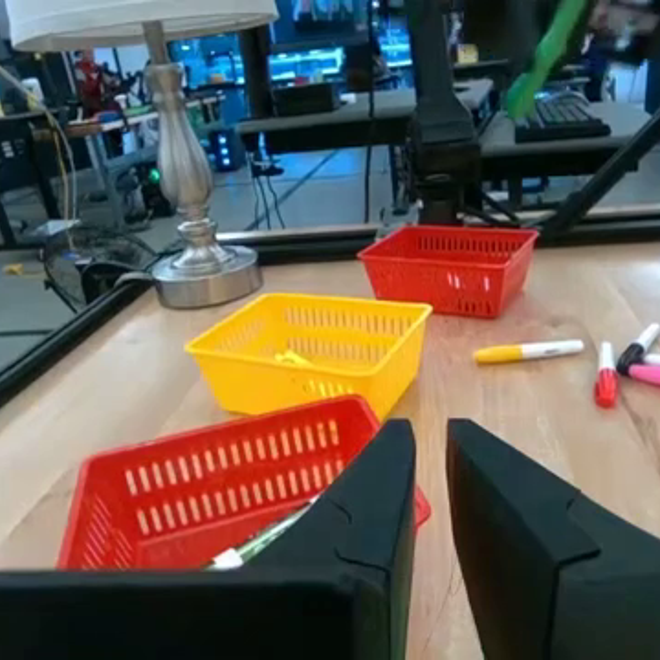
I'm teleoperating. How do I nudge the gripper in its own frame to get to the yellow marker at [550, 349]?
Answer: 5.4 inches right, 4.6 inches down, 13.7 inches forward.
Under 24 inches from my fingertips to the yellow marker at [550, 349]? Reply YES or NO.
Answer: YES.
